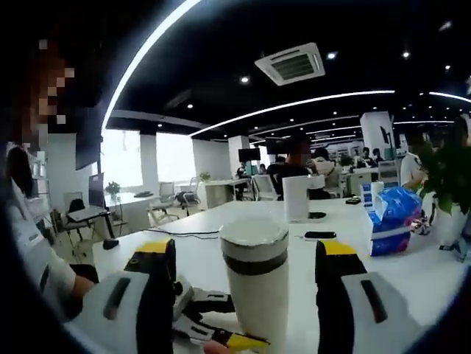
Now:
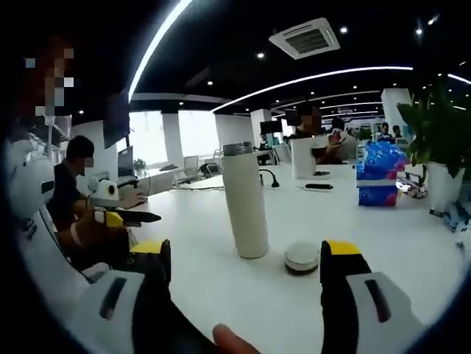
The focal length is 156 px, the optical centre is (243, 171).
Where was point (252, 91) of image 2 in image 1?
[232, 117]
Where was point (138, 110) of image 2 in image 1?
[116, 128]
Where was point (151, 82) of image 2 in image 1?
[131, 99]
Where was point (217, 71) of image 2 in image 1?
[199, 93]
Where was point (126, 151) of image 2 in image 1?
[97, 177]
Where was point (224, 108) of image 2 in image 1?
[202, 133]
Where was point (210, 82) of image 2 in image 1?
[190, 105]
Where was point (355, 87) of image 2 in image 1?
[335, 113]
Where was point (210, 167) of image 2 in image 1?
[187, 196]
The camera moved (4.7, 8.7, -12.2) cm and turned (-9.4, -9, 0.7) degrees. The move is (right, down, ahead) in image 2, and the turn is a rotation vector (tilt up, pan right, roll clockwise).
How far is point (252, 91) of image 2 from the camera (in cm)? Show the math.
Same point in image 1: (232, 117)
Lens distortion: too large to triangulate
Depth by eye: about 482.2 cm
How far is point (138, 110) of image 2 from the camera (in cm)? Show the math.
Same point in image 1: (116, 128)
Lens distortion: too large to triangulate
Depth by eye: about 394.2 cm
